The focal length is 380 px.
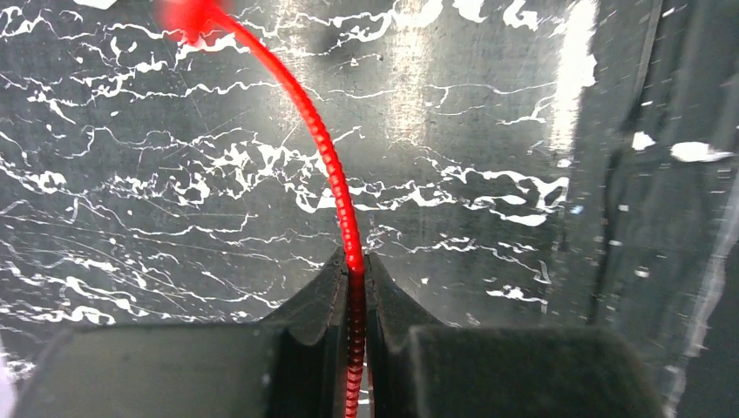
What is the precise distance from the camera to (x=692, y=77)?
0.235m

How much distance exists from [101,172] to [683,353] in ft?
1.806

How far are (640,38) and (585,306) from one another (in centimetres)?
19.5

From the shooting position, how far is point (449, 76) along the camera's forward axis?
0.273 metres

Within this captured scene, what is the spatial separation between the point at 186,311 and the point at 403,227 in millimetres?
269

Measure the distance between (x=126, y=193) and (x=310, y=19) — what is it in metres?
0.265

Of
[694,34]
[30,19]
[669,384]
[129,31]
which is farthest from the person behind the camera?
[30,19]

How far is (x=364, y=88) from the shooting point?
29.2cm

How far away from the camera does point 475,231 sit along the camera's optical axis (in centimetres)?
29.9

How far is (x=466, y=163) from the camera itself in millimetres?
287

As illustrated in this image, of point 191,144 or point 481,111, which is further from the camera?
point 191,144

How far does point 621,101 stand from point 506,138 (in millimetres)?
76

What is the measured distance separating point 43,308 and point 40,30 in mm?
346

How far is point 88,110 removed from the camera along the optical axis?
0.376 metres

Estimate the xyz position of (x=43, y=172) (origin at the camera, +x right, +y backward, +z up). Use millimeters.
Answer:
(-360, -419, 45)

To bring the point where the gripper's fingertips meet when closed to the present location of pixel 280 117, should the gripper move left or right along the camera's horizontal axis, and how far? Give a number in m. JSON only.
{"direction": "left", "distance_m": 0.067}

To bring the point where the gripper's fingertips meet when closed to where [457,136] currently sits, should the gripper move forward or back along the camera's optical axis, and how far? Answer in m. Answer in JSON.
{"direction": "forward", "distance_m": 0.133}

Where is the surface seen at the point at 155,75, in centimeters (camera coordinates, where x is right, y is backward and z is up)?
(-19.0, -34.2, 12.6)

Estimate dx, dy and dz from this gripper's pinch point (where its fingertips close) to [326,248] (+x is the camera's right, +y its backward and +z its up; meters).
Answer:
(-0.030, -0.193, -0.015)

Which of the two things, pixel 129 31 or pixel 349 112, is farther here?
pixel 129 31

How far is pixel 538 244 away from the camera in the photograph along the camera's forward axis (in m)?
0.289

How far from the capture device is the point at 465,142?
283 millimetres

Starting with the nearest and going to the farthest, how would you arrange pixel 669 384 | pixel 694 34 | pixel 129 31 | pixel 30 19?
pixel 694 34, pixel 669 384, pixel 129 31, pixel 30 19

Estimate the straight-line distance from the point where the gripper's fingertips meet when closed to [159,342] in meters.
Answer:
0.118

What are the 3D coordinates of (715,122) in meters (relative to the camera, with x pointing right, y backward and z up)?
(0.226, -0.238, 0.058)

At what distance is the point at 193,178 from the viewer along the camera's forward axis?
0.363 metres

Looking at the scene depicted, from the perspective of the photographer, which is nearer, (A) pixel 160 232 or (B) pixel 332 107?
(B) pixel 332 107
